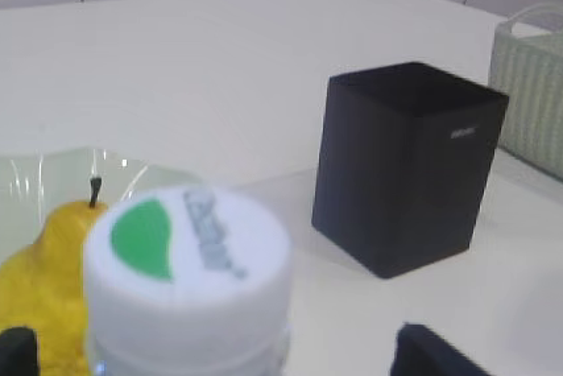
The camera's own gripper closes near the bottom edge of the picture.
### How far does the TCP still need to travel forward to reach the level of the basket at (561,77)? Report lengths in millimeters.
372 mm.

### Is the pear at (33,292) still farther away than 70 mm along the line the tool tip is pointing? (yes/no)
Yes.

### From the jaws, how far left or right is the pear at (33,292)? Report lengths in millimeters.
77 mm left.

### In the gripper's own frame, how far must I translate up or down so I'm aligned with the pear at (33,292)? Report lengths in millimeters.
66 mm down.

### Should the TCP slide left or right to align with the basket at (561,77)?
Right.

